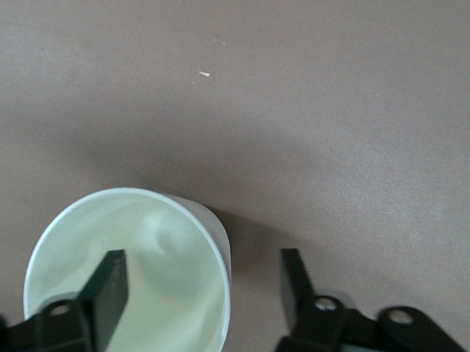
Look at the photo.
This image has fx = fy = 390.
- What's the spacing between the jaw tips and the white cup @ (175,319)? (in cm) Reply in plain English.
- I estimate 4.6 centimetres.
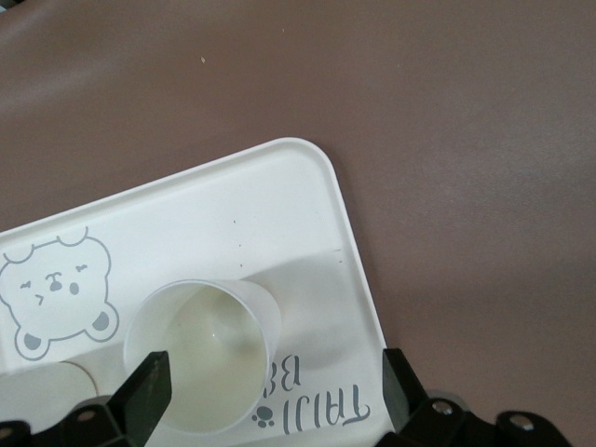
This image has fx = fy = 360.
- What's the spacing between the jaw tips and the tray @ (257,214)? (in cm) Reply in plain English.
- I estimate 12.0 centimetres.
